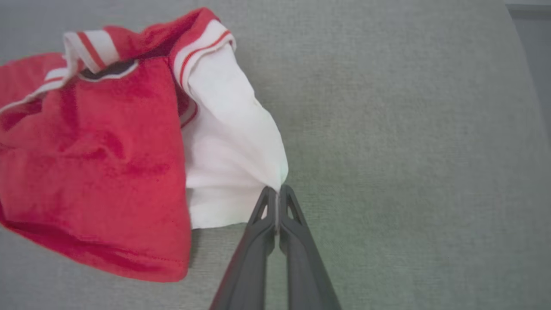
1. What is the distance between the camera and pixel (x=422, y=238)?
17.0 cm
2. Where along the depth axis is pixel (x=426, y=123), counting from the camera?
19.1 cm
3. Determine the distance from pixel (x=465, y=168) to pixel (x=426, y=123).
5.1 cm
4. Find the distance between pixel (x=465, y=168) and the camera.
18.3 cm
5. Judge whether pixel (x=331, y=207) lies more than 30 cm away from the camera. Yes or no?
No
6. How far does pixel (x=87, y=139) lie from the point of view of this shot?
13.7 cm
